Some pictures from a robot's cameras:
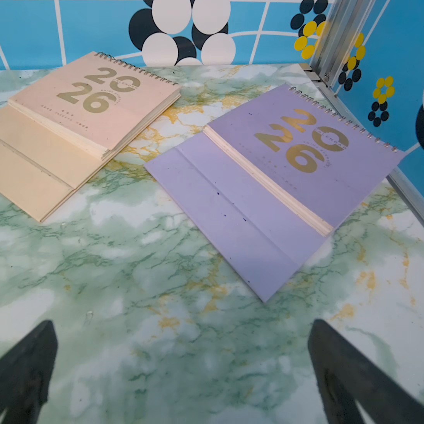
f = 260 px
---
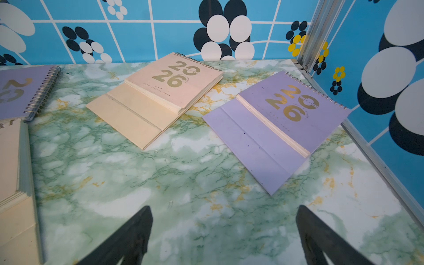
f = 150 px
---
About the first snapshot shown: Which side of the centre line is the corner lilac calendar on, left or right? Right.
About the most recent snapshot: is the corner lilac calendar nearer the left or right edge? Right.
